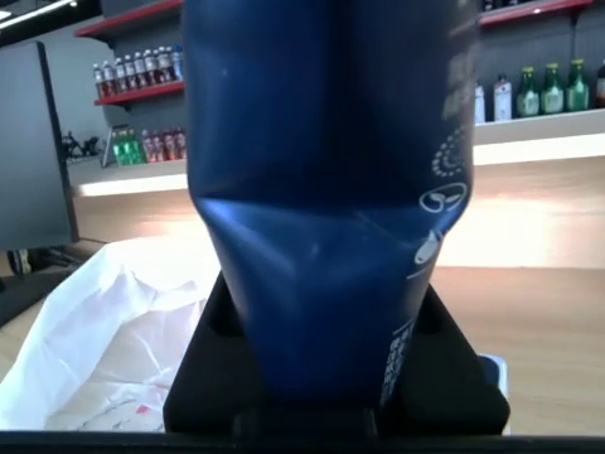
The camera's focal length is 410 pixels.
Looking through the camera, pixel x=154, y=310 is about fifty centimetres away.
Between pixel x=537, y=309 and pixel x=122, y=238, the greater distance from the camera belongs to pixel x=122, y=238.
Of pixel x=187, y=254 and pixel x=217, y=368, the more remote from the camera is pixel x=187, y=254.
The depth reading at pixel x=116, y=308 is forty-seven centimetres.
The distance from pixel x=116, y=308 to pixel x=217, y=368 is forty-six centimetres.
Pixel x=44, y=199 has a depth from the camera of fifty-eight centimetres.
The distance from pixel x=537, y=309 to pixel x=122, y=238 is sixty-six centimetres.
